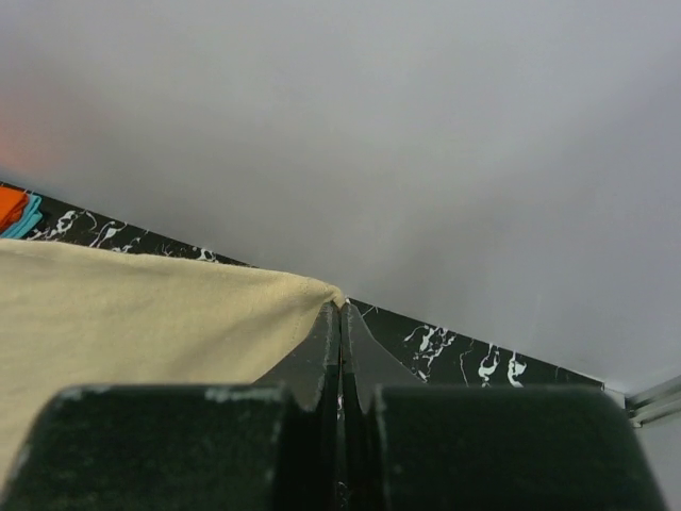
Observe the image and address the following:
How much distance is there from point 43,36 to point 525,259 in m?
0.538

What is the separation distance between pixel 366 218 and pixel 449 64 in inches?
7.72

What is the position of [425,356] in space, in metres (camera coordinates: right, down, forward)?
(0.109, 0.131, 0.567)

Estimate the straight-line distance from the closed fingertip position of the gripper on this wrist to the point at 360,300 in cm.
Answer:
46.4

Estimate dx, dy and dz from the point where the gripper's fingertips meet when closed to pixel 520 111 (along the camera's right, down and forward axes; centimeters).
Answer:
(13.7, -13.4, 16.9)

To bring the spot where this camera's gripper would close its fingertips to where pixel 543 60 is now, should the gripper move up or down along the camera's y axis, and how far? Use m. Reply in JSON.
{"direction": "up", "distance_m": 0.158}

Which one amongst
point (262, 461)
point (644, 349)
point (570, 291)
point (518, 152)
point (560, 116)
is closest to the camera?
point (262, 461)

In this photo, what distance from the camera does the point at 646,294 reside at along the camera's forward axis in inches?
16.65

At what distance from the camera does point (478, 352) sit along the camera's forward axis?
1.892 ft

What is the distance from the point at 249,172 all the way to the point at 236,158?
0.022 m

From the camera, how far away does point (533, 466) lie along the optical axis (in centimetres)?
3.0

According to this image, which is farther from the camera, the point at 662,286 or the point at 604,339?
the point at 604,339

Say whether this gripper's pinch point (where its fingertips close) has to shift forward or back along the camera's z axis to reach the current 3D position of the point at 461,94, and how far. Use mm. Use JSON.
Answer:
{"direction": "forward", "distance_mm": 174}

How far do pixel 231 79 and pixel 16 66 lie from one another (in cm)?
27.1

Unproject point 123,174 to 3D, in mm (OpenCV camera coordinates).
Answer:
(-294, -114, 550)

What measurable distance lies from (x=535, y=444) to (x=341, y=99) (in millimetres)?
363

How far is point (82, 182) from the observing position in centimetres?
60.2

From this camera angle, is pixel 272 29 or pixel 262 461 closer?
pixel 262 461

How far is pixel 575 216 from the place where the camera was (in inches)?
14.86

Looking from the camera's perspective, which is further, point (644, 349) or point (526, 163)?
point (644, 349)

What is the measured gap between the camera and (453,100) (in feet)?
1.081

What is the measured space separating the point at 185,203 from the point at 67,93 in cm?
17.7

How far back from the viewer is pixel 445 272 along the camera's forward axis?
49.8 centimetres

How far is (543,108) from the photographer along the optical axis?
311 mm

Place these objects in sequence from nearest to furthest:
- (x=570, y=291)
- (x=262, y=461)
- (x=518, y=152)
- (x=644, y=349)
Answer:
(x=262, y=461) → (x=518, y=152) → (x=570, y=291) → (x=644, y=349)

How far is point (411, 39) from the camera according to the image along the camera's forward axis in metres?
0.303

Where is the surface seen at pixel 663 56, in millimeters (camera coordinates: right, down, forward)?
(203, -130, 263)
